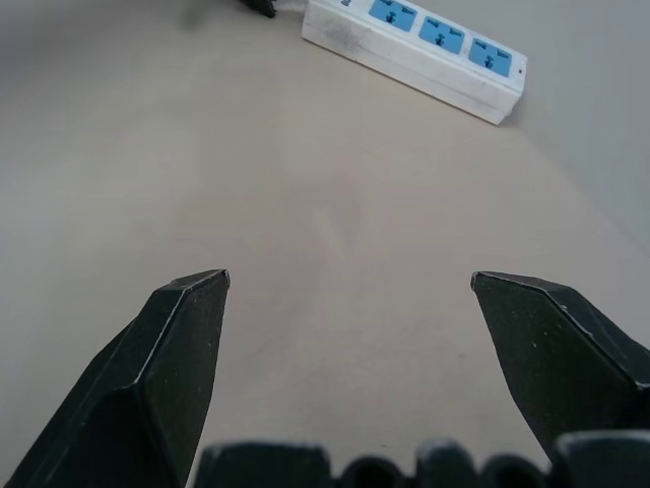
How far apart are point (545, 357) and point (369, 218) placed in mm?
185

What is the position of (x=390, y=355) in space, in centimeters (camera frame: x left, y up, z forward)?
(-3.7, -5.8, 20.7)

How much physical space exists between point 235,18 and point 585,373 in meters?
0.33

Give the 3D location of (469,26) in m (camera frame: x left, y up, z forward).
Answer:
(-0.139, 0.200, 0.369)

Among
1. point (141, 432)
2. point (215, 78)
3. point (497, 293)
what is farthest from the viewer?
point (215, 78)

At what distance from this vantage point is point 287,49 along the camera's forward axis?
311 millimetres

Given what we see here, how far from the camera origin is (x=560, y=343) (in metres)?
0.07

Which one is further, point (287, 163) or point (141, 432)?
point (287, 163)

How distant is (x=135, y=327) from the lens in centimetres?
6.7

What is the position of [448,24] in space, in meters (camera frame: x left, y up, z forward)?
(-0.101, 0.171, 0.313)

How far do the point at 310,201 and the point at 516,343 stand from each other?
7.00 inches

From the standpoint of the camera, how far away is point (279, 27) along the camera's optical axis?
0.32 meters

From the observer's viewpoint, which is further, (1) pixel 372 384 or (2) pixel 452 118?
(2) pixel 452 118

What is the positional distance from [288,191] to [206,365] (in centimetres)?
17.3

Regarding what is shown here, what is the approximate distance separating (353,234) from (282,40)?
176mm

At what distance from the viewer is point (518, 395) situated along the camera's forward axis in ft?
0.27

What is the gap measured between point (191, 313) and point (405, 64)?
0.942 feet

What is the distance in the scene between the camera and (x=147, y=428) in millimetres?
61

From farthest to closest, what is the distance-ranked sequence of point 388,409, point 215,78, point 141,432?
1. point 215,78
2. point 388,409
3. point 141,432

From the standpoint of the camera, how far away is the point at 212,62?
0.921 feet

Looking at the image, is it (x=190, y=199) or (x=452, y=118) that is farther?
(x=452, y=118)

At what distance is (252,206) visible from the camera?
23.6cm

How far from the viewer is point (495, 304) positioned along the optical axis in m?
0.09
